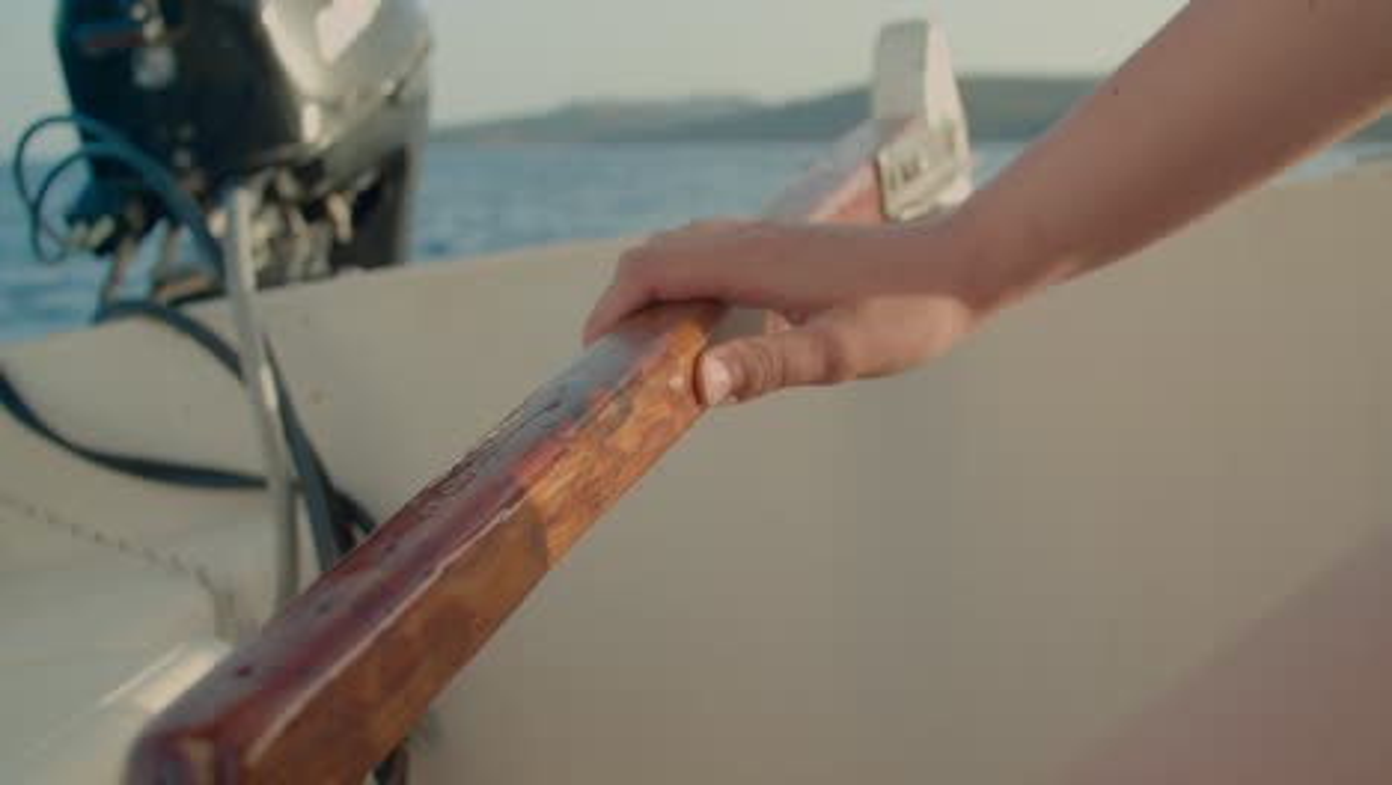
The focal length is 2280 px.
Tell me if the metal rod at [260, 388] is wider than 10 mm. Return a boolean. True
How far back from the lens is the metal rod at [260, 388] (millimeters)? Approximately 1885 mm.
